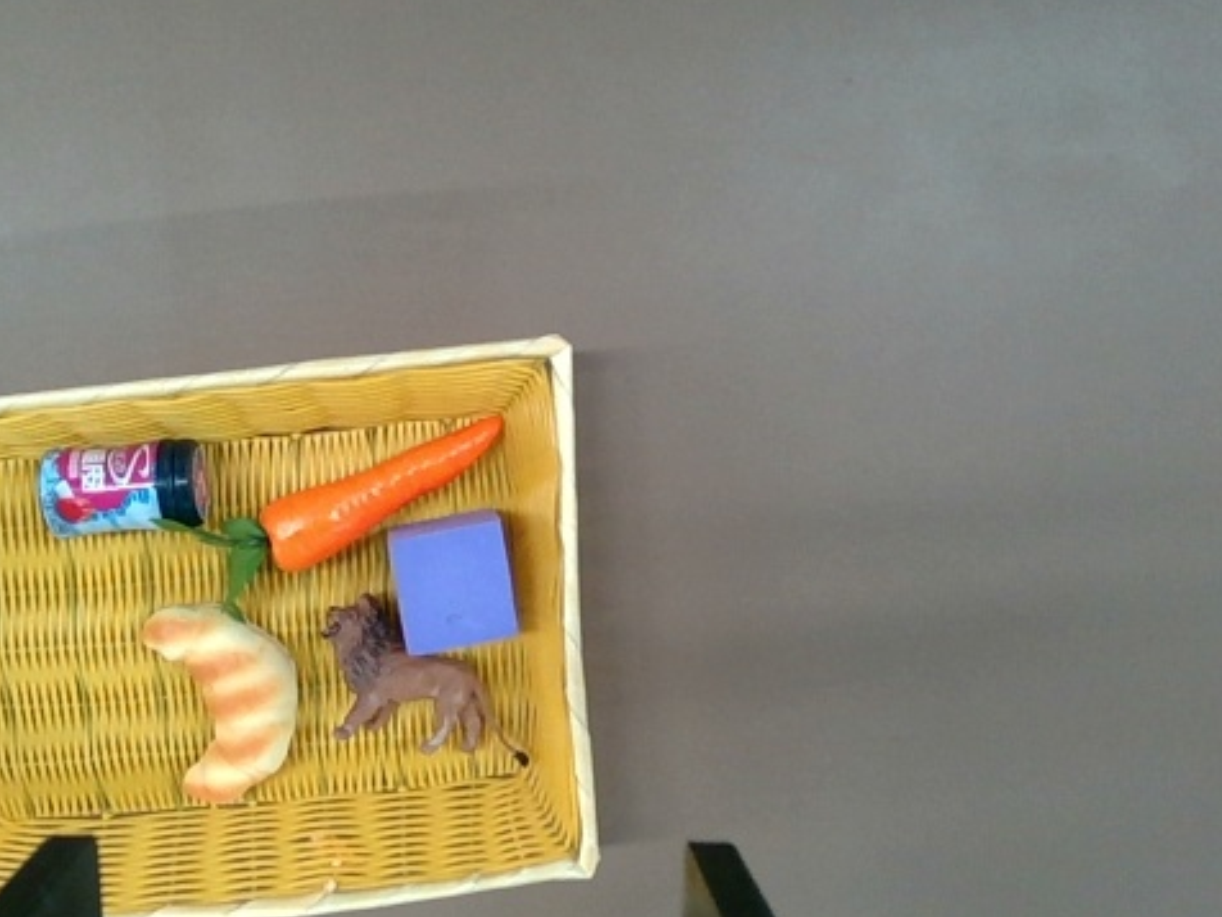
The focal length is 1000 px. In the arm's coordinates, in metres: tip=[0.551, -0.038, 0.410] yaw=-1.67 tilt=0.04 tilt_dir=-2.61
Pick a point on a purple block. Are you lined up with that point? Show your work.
Purple block: pixel (455, 584)
Where the gripper would land: (426, 505)
Offset right in the picture ≈ 0.015 m
Offset up in the picture ≈ -0.034 m
Picture right, in the arm's axes = (cos(yaw), sin(yaw)) = (cos(-1.67), sin(-1.67)) = (-0.099, -0.995)
Picture up, in the arm's axes = (-sin(yaw), cos(yaw)) = (0.995, -0.099)
Move = offset right · picture right + offset up · picture up = 0.015 · (-0.099, -0.995) + (-0.034) · (0.995, -0.099) = (-0.035, -0.012) m
Goal = tip + move = (0.551, -0.038) + (-0.035, -0.012) = (0.516, -0.050) m
Length of the move = √((-0.035)² + (-0.012)²) = 0.037 m
Lined up (within 0.02 m)? 0.037 ≥ 0.02, so no
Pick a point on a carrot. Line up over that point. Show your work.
Carrot: pixel (381, 494)
Where the gripper would land: (426, 505)
Offset right in the picture ≈ -0.023 m
Offset up in the picture ≈ 0.010 m
Picture right, in the arm's axes = (cos(yaw), sin(yaw)) = (cos(-1.67), sin(-1.67)) = (-0.099, -0.995)
Picture up, in the arm's axes = (-sin(yaw), cos(yaw)) = (0.995, -0.099)
Move = offset right · picture right + offset up · picture up = -0.023 · (-0.099, -0.995) + 0.010 · (0.995, -0.099) = (0.012, 0.022) m
Goal = tip + move = (0.551, -0.038) + (0.012, 0.022) = (0.563, -0.016) m
Length of the move = √(0.012² + 0.022²) = 0.025 m
Lined up before moving (within 0.02 m)? 0.025 ≥ 0.02, so no
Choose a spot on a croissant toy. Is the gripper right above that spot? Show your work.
Croissant toy: pixel (224, 699)
Where the gripper would land: (426, 505)
Offset right in the picture ≈ -0.110 m
Offset up in the picture ≈ -0.101 m
Picture right, in the arm's axes = (cos(yaw), sin(yaw)) = (cos(-1.67), sin(-1.67)) = (-0.099, -0.995)
Picture up, in the arm's axes = (-sin(yaw), cos(yaw)) = (0.995, -0.099)
Move = offset right · picture right + offset up · picture up = -0.110 · (-0.099, -0.995) + (-0.101) · (0.995, -0.099) = (-0.090, 0.119) m
Goal = tip + move = (0.551, -0.038) + (-0.090, 0.119) = (0.461, 0.081) m
Length of the move = √((-0.090)² + 0.119²) = 0.149 m
Lined up (within 0.02 m)? 0.149 ≥ 0.02, so no
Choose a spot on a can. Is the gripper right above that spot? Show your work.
Can: pixel (116, 489)
Where the gripper would land: (426, 505)
Offset right in the picture ≈ -0.159 m
Offset up in the picture ≈ 0.017 m
Picture right, in the arm's axes = (cos(yaw), sin(yaw)) = (cos(-1.67), sin(-1.67)) = (-0.099, -0.995)
Picture up, in the arm's axes = (-sin(yaw), cos(yaw)) = (0.995, -0.099)
Move = offset right · picture right + offset up · picture up = -0.159 · (-0.099, -0.995) + 0.017 · (0.995, -0.099) = (0.033, 0.157) m
Goal = tip + move = (0.551, -0.038) + (0.033, 0.157) = (0.584, 0.119) m
Length of the move = √(0.033² + 0.157²) = 0.160 m
Lined up (within 0.02 m)? 0.160 ≥ 0.02, so no
